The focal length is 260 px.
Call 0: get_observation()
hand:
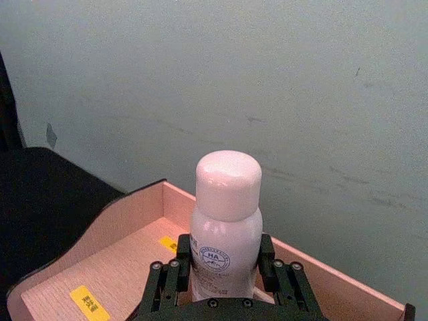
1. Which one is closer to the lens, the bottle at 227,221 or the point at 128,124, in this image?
The bottle at 227,221.
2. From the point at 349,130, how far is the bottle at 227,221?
7.9 inches.
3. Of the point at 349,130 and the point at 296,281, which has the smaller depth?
The point at 296,281.
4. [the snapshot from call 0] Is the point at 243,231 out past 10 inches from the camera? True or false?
False.
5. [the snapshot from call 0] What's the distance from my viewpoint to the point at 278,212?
13.8 inches.
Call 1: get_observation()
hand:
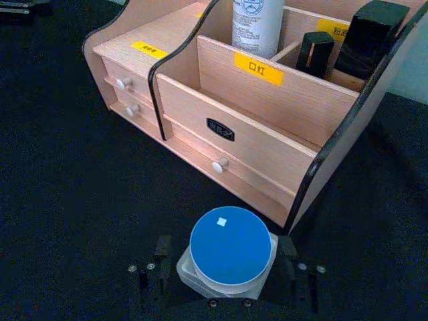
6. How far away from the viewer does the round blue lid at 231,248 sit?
6.5 inches.
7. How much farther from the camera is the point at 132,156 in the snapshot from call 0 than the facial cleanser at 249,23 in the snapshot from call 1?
11.5 inches.
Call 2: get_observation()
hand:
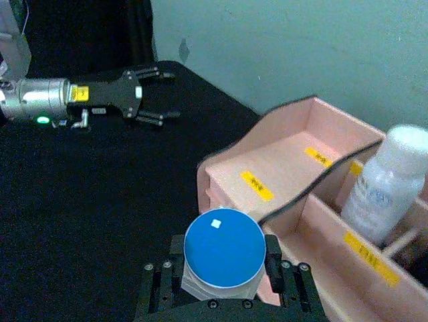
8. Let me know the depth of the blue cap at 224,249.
5.9 inches.
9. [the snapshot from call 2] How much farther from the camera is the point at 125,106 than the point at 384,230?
5.0 inches.
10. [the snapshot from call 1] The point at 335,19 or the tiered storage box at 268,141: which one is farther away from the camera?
The point at 335,19.
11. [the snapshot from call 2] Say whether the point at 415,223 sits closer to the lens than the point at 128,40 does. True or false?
True.
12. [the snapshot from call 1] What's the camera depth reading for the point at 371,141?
11.6 inches.
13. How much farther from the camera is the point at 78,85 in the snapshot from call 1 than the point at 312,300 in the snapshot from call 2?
10.9 inches.
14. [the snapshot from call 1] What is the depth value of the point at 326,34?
8.3 inches.
